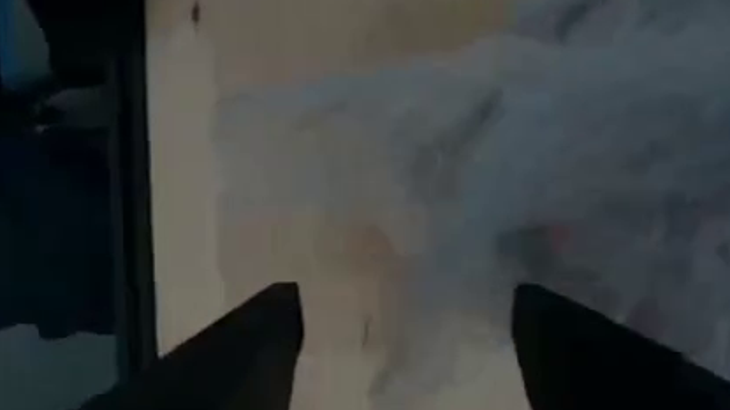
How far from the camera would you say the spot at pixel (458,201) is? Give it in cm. It's 22.0 centimeters away.
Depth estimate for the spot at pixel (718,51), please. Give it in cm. Estimated at 19.9 centimeters.
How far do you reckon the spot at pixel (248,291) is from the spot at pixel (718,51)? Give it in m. About 0.196 meters.
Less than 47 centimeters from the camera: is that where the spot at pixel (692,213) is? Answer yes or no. Yes
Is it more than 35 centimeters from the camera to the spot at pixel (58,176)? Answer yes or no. No
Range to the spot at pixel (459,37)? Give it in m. Around 0.219 meters.
